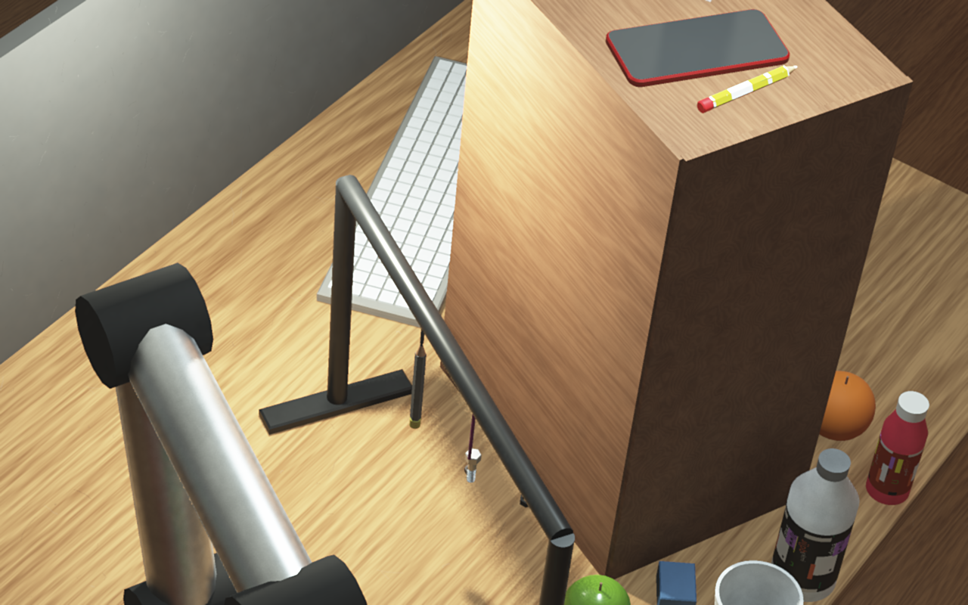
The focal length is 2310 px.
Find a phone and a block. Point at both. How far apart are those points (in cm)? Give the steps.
Phone: pixel (696, 48), depth ≈ 195.6 cm
Block: pixel (676, 584), depth ≈ 221.7 cm
Difference across the image ≈ 48.6 cm
Depth difference = 221.7 - 195.6 = 26.1 cm
Total distance = √(difference across the image² + depth difference²) = √(48.6² + 26.1²) = 55.2 cm
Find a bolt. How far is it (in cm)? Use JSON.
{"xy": [473, 464], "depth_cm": 204.8}
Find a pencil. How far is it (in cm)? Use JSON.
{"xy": [417, 387], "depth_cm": 211.8}
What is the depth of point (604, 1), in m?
2.006
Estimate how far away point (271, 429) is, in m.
2.339
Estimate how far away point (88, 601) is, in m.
2.181
